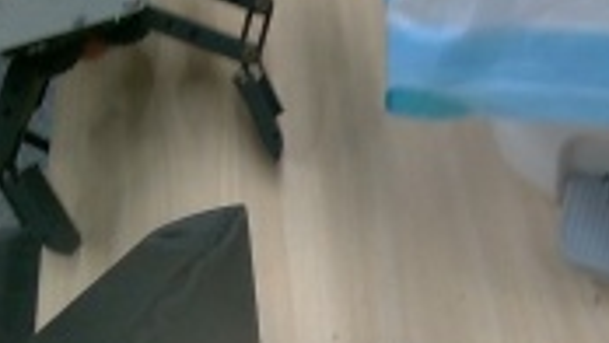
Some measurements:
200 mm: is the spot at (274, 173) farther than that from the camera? Yes.
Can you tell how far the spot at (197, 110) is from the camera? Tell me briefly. 387 mm from the camera.
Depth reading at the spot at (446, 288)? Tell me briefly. The camera is 306 mm from the spot at (446, 288).
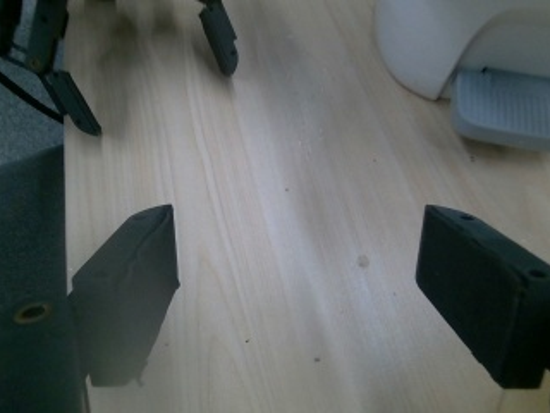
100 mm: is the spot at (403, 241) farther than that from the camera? Yes.
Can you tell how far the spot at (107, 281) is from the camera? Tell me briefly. 66 mm from the camera.
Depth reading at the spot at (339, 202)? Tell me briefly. The camera is 205 mm from the spot at (339, 202).
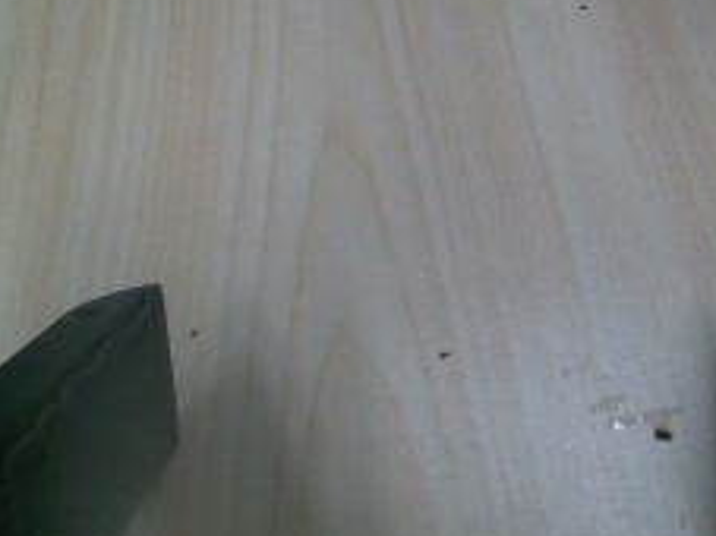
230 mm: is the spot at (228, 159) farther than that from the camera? No.
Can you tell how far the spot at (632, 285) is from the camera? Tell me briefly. 107 mm from the camera.
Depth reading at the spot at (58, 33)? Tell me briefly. The camera is 144 mm from the spot at (58, 33).
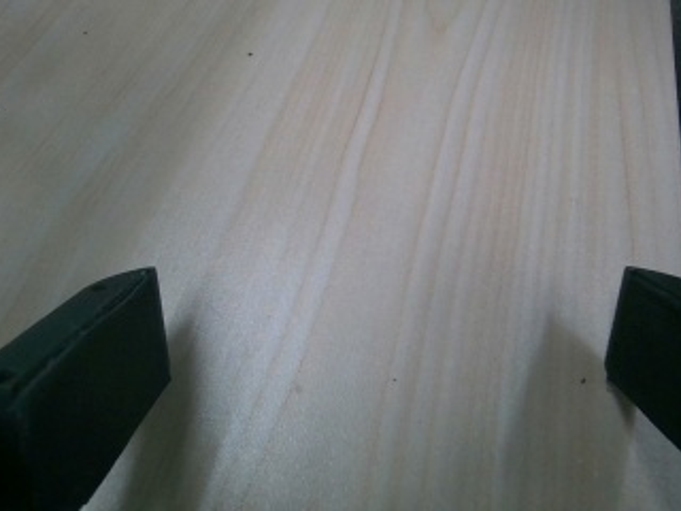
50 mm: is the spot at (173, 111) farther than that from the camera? Yes.
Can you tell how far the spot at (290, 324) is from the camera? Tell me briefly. 101 mm from the camera.
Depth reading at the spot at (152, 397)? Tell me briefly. The camera is 82 mm from the spot at (152, 397).
